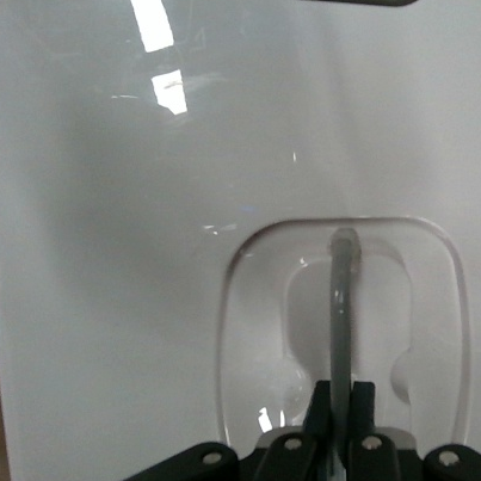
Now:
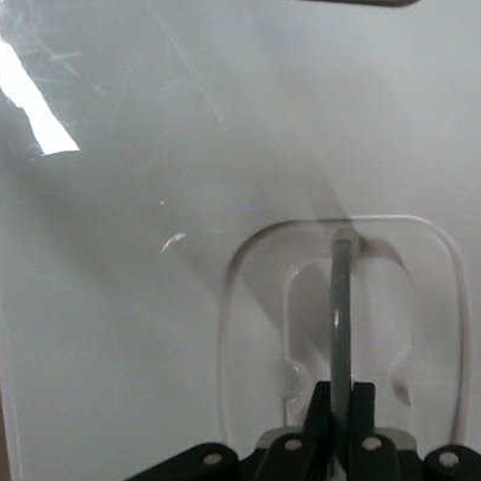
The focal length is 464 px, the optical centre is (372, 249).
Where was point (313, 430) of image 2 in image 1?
on the gripper
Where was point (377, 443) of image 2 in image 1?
on the gripper
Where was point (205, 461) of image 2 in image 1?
on the gripper
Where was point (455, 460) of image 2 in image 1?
on the gripper
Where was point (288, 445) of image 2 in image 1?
on the gripper
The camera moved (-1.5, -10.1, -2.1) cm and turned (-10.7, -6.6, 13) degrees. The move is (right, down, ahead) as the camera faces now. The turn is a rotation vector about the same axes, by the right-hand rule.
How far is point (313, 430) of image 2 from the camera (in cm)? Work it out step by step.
Same point in image 1: it moves with the camera, so can't triangulate
Depth ≈ 12.8 cm
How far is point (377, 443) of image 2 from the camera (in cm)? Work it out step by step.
Same point in image 1: it moves with the camera, so can't triangulate
Depth ≈ 11.9 cm
